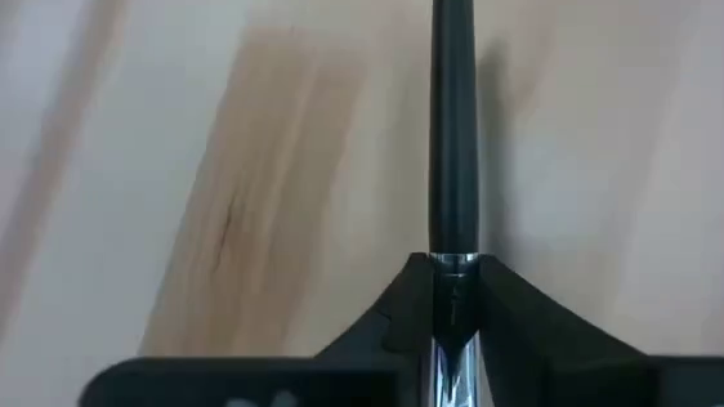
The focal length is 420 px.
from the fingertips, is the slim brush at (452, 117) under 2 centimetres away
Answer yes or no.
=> no
